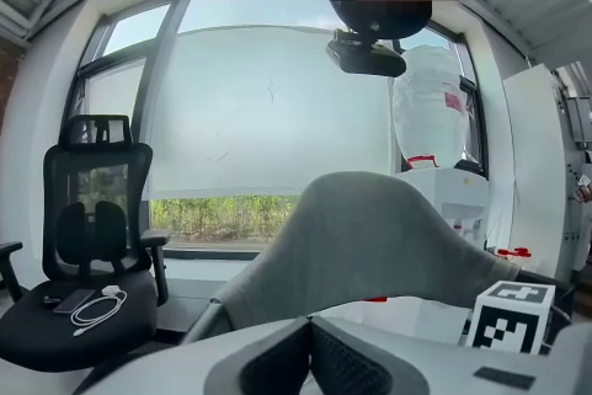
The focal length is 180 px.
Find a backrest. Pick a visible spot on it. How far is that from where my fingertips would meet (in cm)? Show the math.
Where the fingertips would meet: at (317, 309), depth ~ 11.0 cm
Backrest: at (361, 240), depth ~ 35.6 cm
Ahead = object depth - fingertip depth = 35.6 - 11.0 = 24.6 cm
Right of the fingertips ~ 10.3 cm
Down from the fingertips ~ -2.1 cm
Distance = sqrt(ahead**2 + right**2 + down**2) = sqrt(24.6**2 + 10.3**2 + (-2.1)**2) = 26.8 cm
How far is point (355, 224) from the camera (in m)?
0.36
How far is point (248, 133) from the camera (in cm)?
102.3
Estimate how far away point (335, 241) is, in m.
0.34
